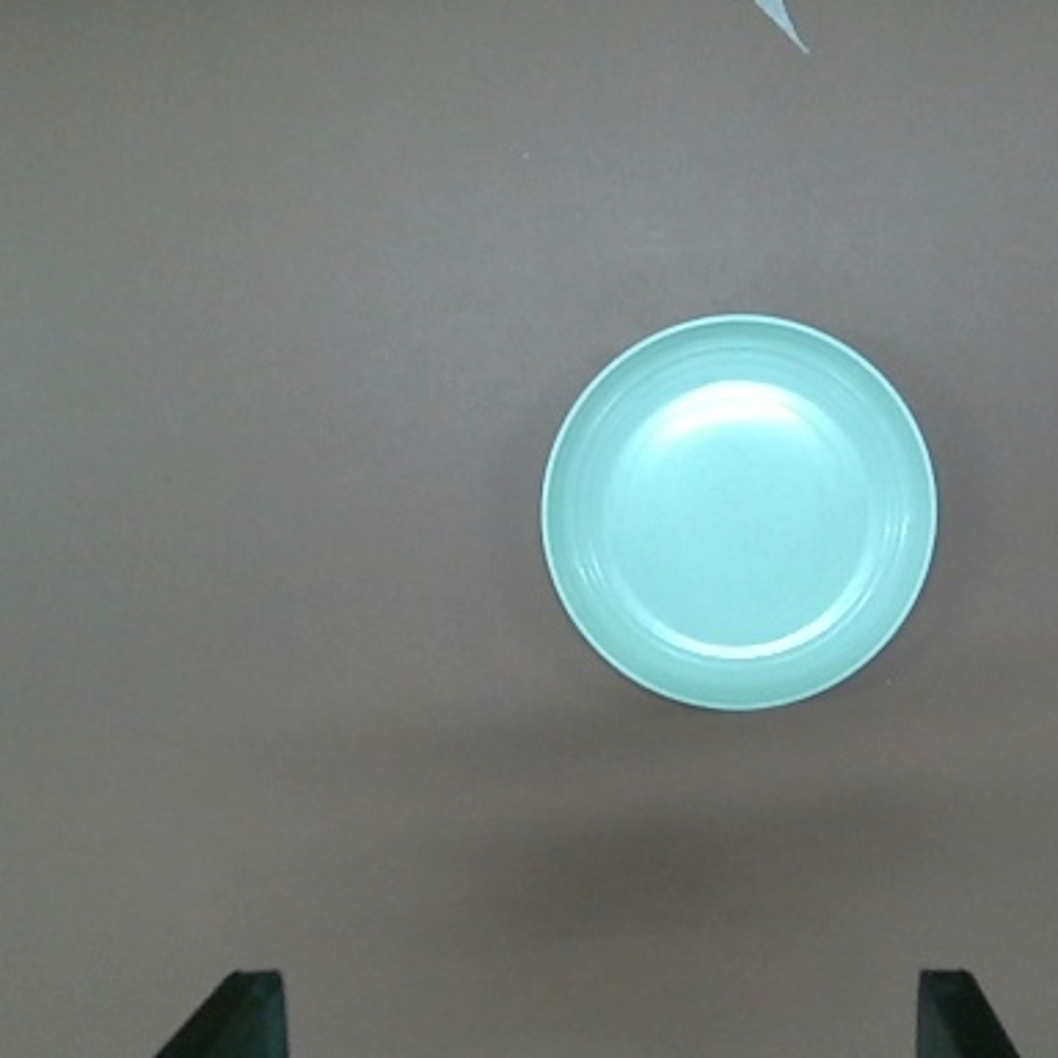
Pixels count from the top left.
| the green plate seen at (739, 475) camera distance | 0.553 m |
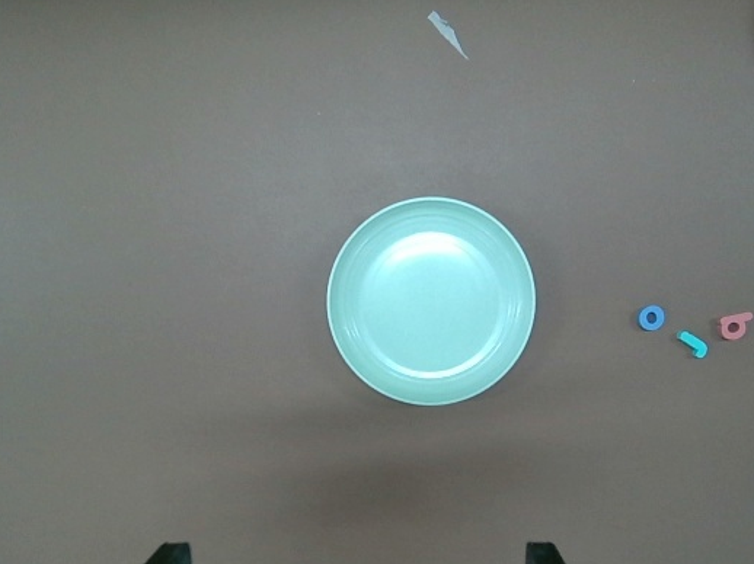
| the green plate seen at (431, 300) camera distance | 0.556 m |
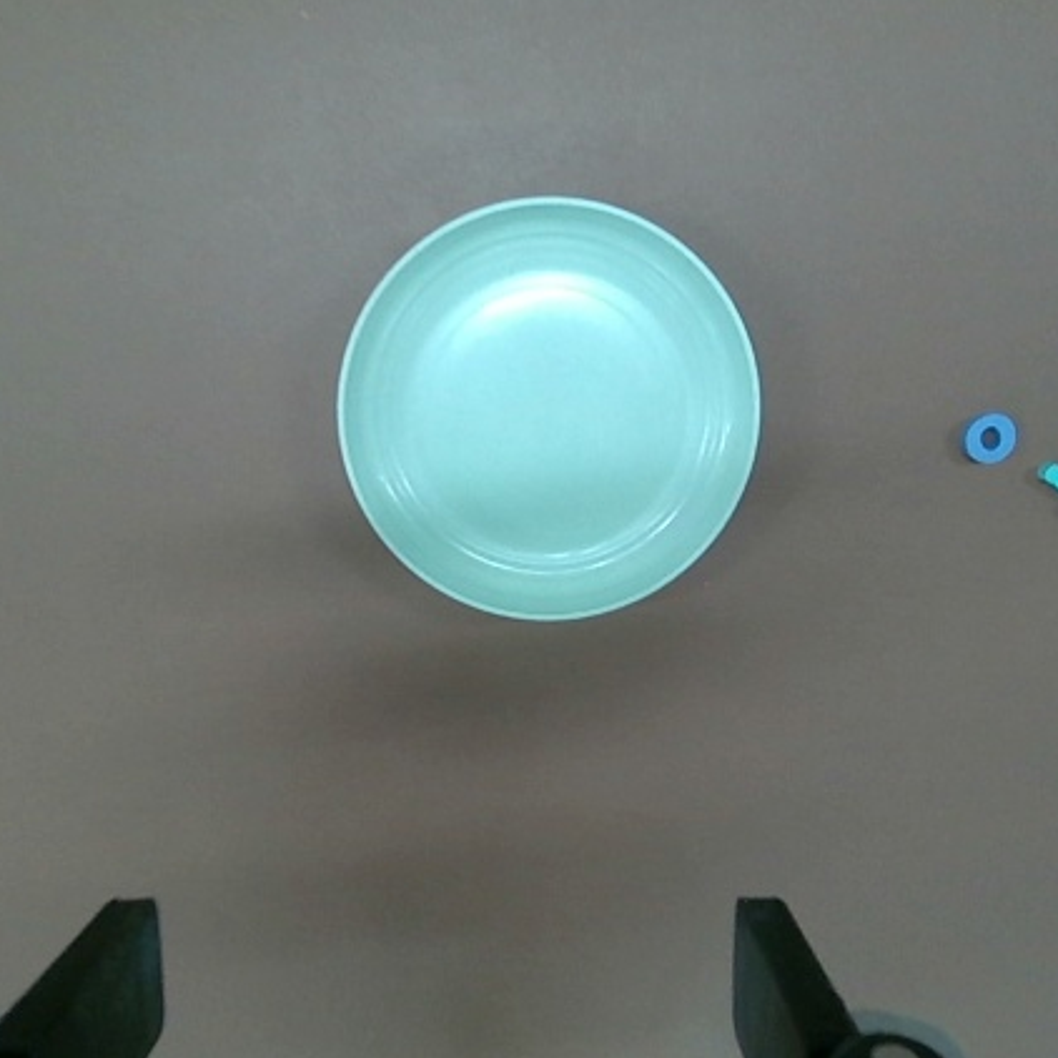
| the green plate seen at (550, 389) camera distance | 0.473 m |
